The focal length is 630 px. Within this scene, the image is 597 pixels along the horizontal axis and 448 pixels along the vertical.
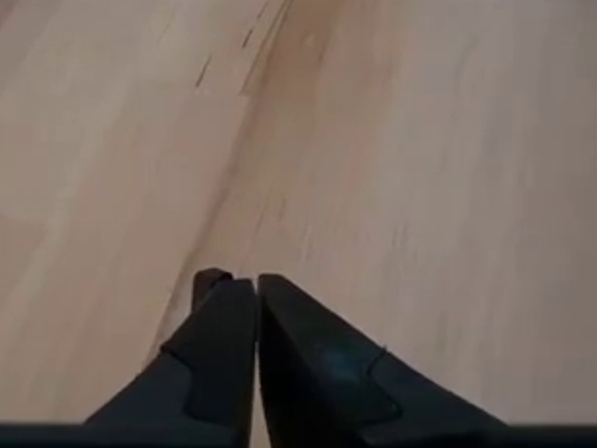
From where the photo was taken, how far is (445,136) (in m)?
0.208

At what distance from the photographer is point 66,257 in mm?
187

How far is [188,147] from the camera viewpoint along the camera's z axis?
0.680 ft

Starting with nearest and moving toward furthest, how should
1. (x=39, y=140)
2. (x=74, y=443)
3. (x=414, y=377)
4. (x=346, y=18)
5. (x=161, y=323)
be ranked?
(x=74, y=443) < (x=414, y=377) < (x=161, y=323) < (x=39, y=140) < (x=346, y=18)

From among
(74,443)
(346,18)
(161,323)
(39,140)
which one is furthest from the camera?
(346,18)

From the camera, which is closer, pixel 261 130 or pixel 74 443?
pixel 74 443

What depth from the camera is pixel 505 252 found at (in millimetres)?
187

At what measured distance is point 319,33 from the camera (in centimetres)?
23.2

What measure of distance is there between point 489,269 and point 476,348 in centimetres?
2.4

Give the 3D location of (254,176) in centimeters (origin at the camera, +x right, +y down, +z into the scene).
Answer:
(-1.5, -1.5, 20.1)

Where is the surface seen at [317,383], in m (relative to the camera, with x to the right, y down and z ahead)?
(0.002, 0.018, 0.072)

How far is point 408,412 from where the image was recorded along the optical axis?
6.5cm

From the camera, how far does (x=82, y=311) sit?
0.178 m

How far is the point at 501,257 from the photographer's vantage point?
0.186 meters

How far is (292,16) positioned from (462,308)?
0.126 metres

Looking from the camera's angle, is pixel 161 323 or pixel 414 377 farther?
pixel 161 323

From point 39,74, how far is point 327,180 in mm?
119

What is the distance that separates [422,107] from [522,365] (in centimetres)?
8.8

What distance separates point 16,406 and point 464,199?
0.142 metres

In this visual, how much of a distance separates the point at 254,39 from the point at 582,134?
114mm

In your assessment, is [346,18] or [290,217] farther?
[346,18]

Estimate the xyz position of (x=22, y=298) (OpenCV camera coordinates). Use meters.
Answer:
(-0.083, 0.023, 0.180)

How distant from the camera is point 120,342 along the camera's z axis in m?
0.173
